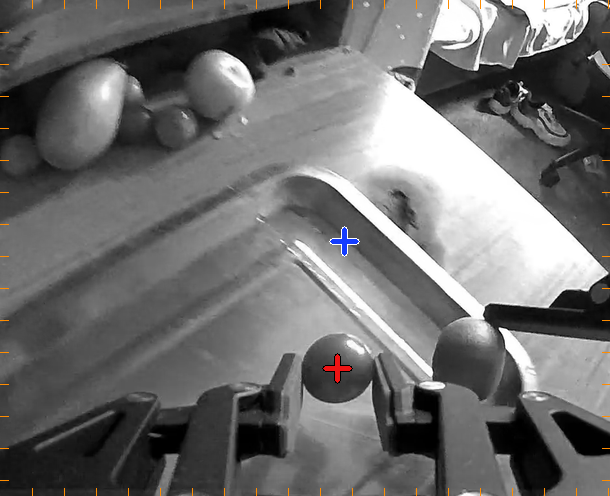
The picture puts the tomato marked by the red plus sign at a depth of 152 mm.
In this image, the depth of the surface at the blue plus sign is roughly 271 mm.
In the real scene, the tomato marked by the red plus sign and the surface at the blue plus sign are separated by 127 mm, point to point.
